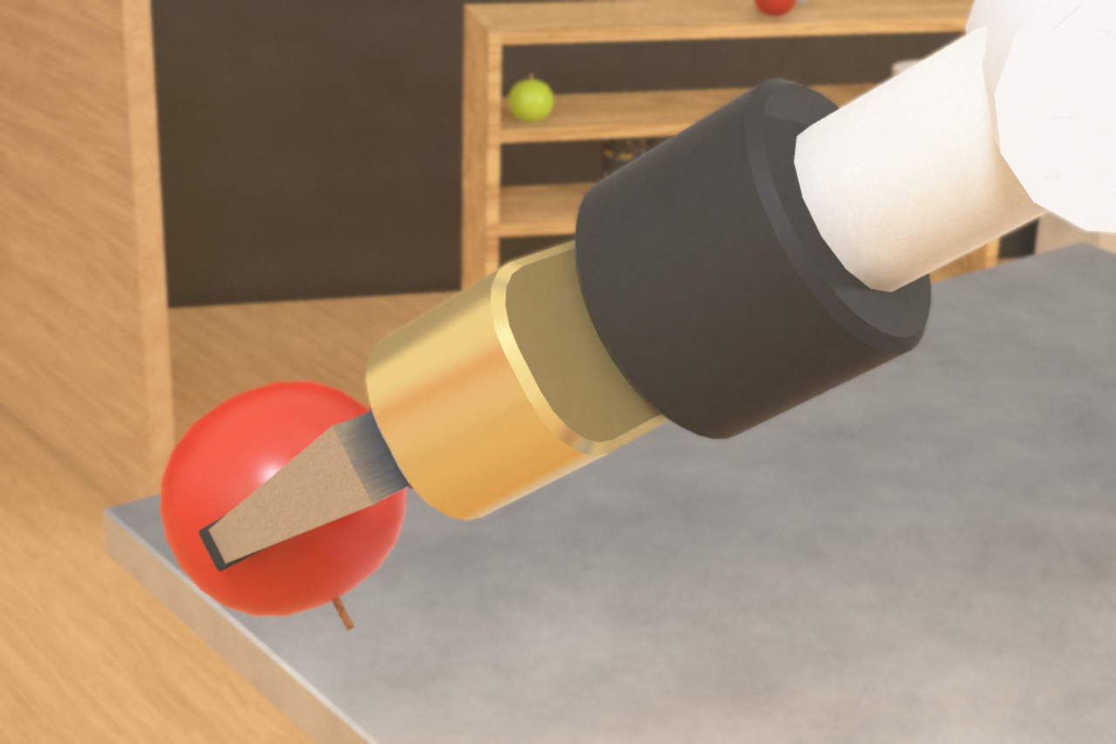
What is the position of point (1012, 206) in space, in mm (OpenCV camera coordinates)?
(101, -37, 428)

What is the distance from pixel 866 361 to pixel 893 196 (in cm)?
4.3

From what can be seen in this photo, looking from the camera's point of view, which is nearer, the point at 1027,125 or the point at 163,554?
the point at 1027,125

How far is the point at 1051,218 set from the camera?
3.826 metres

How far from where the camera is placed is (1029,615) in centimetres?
98.8

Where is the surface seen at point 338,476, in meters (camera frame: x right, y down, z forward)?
(-0.053, 0.025, 0.466)

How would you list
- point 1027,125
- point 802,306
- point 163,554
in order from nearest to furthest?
point 1027,125 < point 802,306 < point 163,554

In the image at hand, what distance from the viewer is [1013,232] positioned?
3.899 metres

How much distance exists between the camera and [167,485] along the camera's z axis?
1.817 feet

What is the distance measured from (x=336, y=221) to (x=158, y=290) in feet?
3.219

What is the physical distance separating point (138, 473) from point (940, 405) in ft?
5.610

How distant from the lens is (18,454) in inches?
116.44

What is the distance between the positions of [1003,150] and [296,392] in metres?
0.234

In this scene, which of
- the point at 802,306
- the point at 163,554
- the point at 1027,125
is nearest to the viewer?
the point at 1027,125

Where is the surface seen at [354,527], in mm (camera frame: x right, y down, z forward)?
(-57, 44, 545)

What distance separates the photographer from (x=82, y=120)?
261.0 cm

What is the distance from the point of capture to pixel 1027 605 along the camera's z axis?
998 mm

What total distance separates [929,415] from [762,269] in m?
0.806

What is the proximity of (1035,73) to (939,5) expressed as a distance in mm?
2512

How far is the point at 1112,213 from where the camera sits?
0.404m

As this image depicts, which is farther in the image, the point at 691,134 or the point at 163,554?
the point at 163,554

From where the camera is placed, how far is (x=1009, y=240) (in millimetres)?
3904
